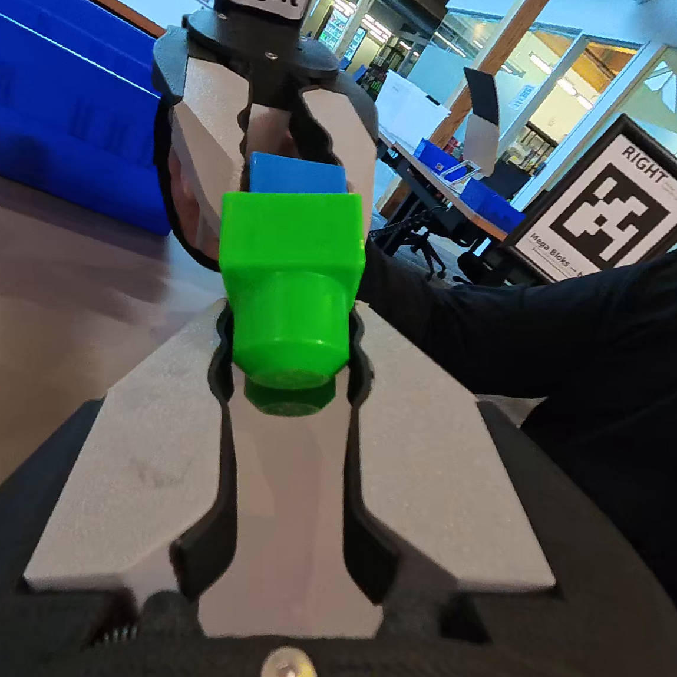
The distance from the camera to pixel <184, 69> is 182 millimeters.
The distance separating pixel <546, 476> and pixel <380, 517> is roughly 29 millimeters.
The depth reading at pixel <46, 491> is 70 millimeters.
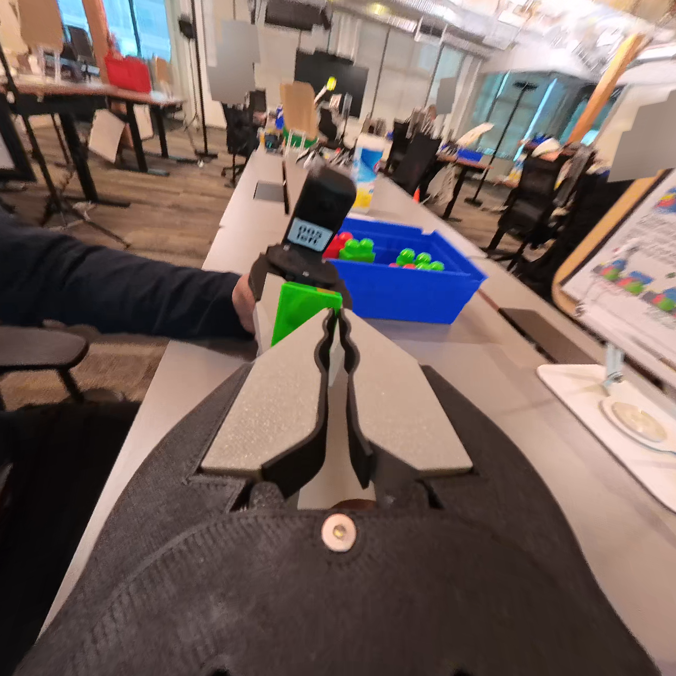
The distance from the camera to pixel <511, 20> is 4592 millimeters.
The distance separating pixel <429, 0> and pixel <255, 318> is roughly 7043 millimeters.
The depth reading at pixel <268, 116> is 3425 millimeters.
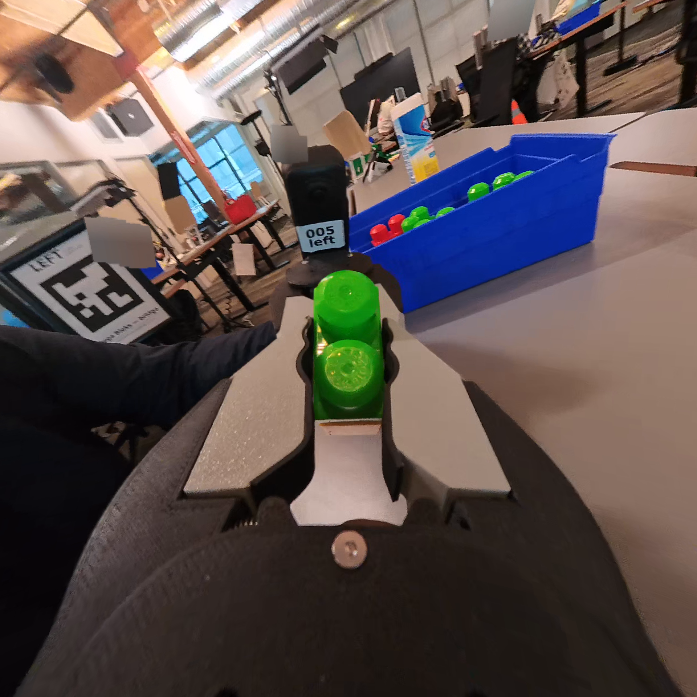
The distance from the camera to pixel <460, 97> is 4959 millimeters.
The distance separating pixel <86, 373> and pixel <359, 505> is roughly 392 millimeters.
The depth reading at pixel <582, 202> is 300 millimeters.
